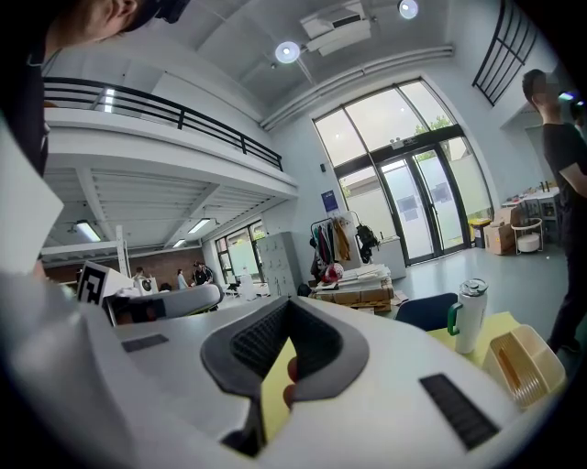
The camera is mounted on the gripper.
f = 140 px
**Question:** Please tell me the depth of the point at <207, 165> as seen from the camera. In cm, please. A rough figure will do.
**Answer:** 153 centimeters

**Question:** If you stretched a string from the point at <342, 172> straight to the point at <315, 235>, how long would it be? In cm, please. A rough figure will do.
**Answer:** 169 centimeters

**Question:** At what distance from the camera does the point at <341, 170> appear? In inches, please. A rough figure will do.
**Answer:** 122 inches

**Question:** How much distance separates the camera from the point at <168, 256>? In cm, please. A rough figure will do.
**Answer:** 469 centimeters

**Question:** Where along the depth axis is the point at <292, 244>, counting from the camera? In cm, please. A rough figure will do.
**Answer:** 350 centimeters

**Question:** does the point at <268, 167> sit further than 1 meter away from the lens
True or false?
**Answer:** true

